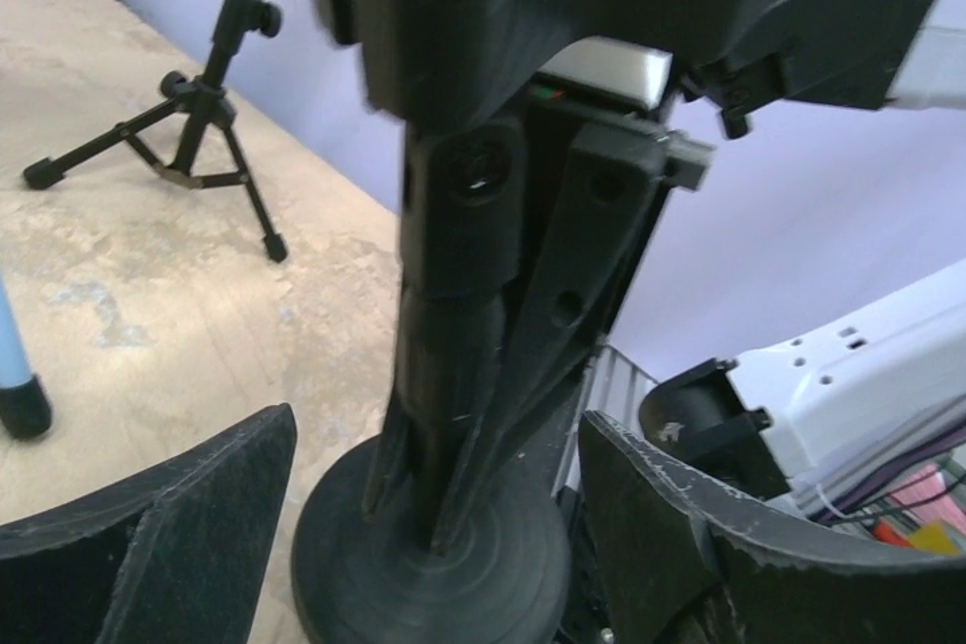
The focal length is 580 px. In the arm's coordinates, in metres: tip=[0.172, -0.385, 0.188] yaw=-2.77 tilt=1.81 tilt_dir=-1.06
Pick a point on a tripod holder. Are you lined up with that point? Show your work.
Tripod holder: pixel (197, 97)
Going straight down, the gripper lands at: (435, 420)
Error right in the image ≈ -0.163 m
Error up in the image ≈ 0.303 m
Image right, in the arm's axes = (cos(yaw), sin(yaw)) = (cos(-2.77), sin(-2.77)) = (-0.932, -0.363)
Image up, in the arm's axes = (-sin(yaw), cos(yaw)) = (0.363, -0.932)
Move = error right · image right + error up · image up = -0.163 · (-0.932, -0.363) + 0.303 · (0.363, -0.932) = (0.262, -0.223) m
Goal = tip + move = (0.172, -0.385) + (0.262, -0.223) = (0.434, -0.608) m
Distance to move = √(0.262² + (-0.223)²) = 0.344 m
Lined up (within 0.02 m)? 0.344 ≥ 0.02, so no
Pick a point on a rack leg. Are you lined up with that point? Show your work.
Rack leg: pixel (19, 395)
Going straight down, the gripper lands at: (435, 420)
Error right in the image ≈ -0.131 m
Error up in the image ≈ 0.080 m
Image right, in the arm's axes = (cos(yaw), sin(yaw)) = (cos(-2.77), sin(-2.77)) = (-0.932, -0.363)
Image up, in the arm's axes = (-sin(yaw), cos(yaw)) = (0.363, -0.932)
Move = error right · image right + error up · image up = -0.131 · (-0.932, -0.363) + 0.080 · (0.363, -0.932) = (0.151, -0.027) m
Goal = tip + move = (0.172, -0.385) + (0.151, -0.027) = (0.323, -0.412) m
Distance to move = √(0.151² + (-0.027)²) = 0.153 m
Lined up (within 0.02 m)? 0.153 ≥ 0.02, so no
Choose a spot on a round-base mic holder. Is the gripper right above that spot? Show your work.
Round-base mic holder: pixel (383, 593)
Going straight down, the gripper lands at: (435, 420)
Error right in the image ≈ 0.024 m, ignoring height (the point only appears left of the landing spot because of the viewpoint)
Error up in the image ≈ 0.007 m, ignoring height (the point only appears below the landing spot because of the viewpoint)
Image right, in the arm's axes = (cos(yaw), sin(yaw)) = (cos(-2.77), sin(-2.77)) = (-0.932, -0.363)
Image up, in the arm's axes = (-sin(yaw), cos(yaw)) = (0.363, -0.932)
Move = error right · image right + error up · image up = 0.024 · (-0.932, -0.363) + 0.007 · (0.363, -0.932) = (-0.020, -0.015) m
Goal = tip + move = (0.172, -0.385) + (-0.020, -0.015) = (0.152, -0.400) m
Distance to move = √((-0.020)² + (-0.015)²) = 0.025 m
Lined up (within 0.02 m)? 0.025 ≥ 0.02, so no
